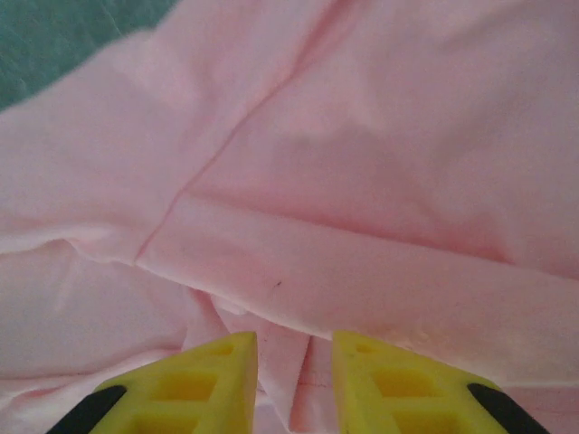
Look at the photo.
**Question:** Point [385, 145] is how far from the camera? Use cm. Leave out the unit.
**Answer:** 12.7

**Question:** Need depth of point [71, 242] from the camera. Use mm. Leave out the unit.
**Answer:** 192

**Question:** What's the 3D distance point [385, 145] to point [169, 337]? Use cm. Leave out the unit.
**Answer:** 12.9

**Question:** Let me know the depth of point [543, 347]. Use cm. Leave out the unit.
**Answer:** 9.8

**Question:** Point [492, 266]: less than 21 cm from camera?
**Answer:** yes

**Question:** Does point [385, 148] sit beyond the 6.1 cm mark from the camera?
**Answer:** yes

